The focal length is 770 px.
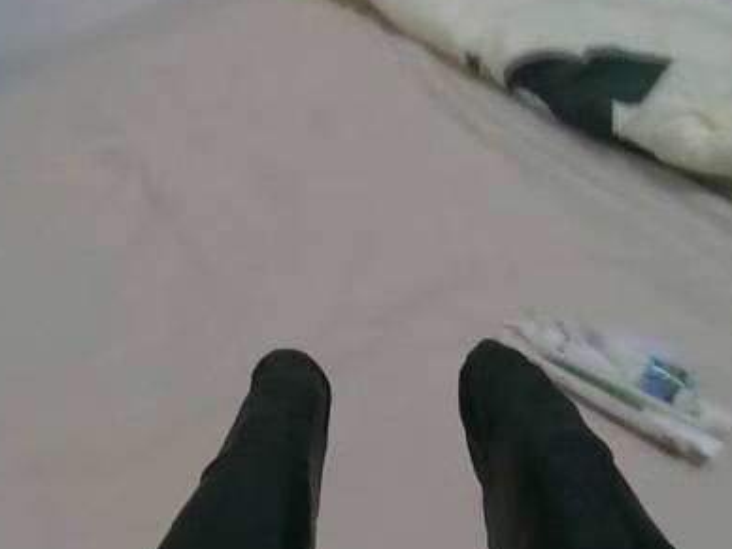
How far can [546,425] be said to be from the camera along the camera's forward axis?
0.086m

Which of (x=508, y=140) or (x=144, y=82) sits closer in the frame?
(x=508, y=140)

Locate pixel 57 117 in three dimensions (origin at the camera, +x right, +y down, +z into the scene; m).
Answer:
(-0.322, -0.164, 0.790)

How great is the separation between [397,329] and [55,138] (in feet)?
1.448

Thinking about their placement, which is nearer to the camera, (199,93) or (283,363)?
(283,363)

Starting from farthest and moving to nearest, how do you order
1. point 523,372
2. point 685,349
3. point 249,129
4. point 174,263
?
point 249,129 → point 174,263 → point 685,349 → point 523,372

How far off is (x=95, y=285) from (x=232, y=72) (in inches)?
12.62

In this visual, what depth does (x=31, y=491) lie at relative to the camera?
18.53 inches

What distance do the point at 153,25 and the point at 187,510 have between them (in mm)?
921

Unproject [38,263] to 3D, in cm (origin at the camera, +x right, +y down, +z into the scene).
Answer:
(-27.3, -0.9, 62.6)

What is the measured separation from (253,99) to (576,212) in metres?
0.348

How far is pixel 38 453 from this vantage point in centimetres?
49.0

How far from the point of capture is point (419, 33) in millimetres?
798

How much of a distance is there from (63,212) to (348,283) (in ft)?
0.926

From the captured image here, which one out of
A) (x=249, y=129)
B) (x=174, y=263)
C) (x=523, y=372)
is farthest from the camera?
(x=249, y=129)

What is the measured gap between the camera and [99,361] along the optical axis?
1.776 ft

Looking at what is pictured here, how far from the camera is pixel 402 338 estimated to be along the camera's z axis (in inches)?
21.06

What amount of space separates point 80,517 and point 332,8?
0.640 metres

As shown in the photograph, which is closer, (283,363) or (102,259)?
(283,363)

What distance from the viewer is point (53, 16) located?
879 mm

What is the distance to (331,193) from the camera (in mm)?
656

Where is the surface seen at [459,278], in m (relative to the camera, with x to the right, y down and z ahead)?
(0.067, 0.003, 0.570)

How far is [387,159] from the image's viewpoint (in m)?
0.681
